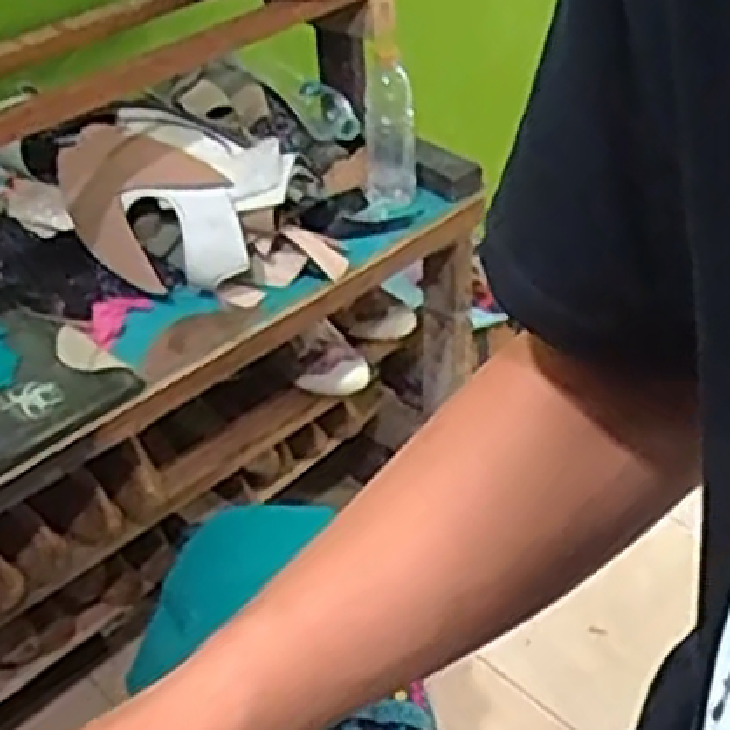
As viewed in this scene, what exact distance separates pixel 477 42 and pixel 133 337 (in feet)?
3.166

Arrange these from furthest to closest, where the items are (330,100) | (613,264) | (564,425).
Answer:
1. (330,100)
2. (564,425)
3. (613,264)

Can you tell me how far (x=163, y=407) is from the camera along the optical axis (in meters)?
1.168

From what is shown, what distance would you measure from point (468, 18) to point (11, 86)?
2.835 ft

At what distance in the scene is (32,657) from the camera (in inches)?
54.38

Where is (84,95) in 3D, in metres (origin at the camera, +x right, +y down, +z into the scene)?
(-0.261, -0.251, 1.101)

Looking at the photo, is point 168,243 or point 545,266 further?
point 168,243

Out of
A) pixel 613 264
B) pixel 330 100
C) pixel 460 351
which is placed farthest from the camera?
pixel 460 351

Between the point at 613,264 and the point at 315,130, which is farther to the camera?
the point at 315,130

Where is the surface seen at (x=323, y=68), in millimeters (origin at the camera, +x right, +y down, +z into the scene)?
(-50, -363, 1447)

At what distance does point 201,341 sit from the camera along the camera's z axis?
1189 millimetres

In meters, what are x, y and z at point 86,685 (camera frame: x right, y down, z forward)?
(-0.371, 0.425, 1.621)

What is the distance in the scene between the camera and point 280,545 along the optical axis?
1.379m

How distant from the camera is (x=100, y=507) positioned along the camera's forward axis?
4.170 feet

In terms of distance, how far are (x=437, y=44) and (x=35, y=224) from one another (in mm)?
826

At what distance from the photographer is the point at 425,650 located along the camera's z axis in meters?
0.415

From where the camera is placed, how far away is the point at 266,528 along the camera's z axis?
1.376m

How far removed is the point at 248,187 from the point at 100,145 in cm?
16.5

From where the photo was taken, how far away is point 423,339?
1.570 m

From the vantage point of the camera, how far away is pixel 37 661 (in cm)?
138.8

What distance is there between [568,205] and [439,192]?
3.273 feet

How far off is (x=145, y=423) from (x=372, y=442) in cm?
59.4

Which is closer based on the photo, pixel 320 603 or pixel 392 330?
pixel 320 603
